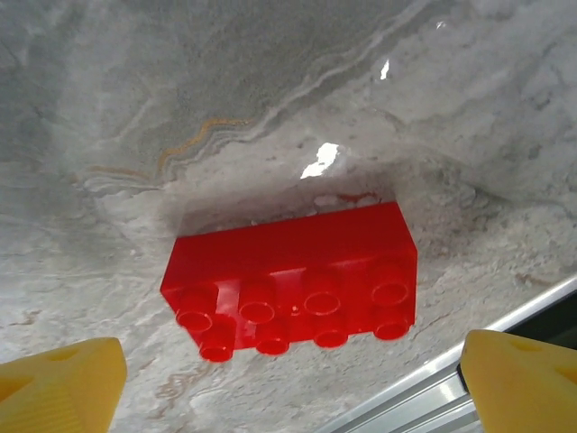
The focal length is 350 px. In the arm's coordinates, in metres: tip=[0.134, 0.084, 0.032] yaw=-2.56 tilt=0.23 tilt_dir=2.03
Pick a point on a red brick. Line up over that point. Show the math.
Red brick: pixel (294, 276)
Where the gripper would land: (294, 333)
Gap right in the image ≈ 0.000 m
Gap up in the image ≈ 0.022 m
Image right, in the arm's axes = (cos(yaw), sin(yaw)) = (cos(-2.56), sin(-2.56)) = (-0.836, -0.549)
Image up, in the arm's axes = (-sin(yaw), cos(yaw)) = (0.549, -0.836)
Move = gap right × image right + gap up × image up = 0.000 × (-0.836, -0.549) + 0.022 × (0.549, -0.836) = (0.012, -0.018) m
Goal = tip + move = (0.134, 0.084) + (0.012, -0.018) = (0.146, 0.066) m
Distance to move = √(0.012² + (-0.018)²) = 0.022 m
Lined up already (within 0.02 m)? 0.022 ≥ 0.02, so no
